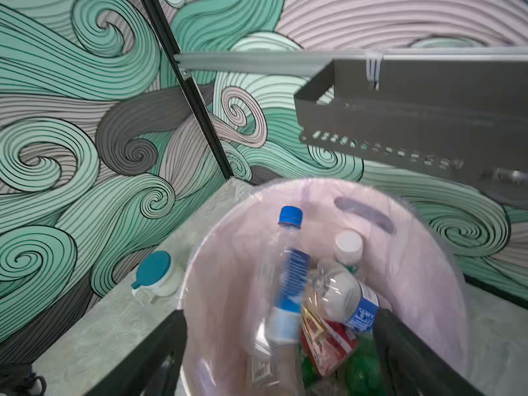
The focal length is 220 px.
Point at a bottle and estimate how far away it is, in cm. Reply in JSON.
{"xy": [347, 301], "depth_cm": 26.9}
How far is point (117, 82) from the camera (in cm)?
54.5
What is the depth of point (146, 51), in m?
0.571
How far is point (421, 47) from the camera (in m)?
0.295
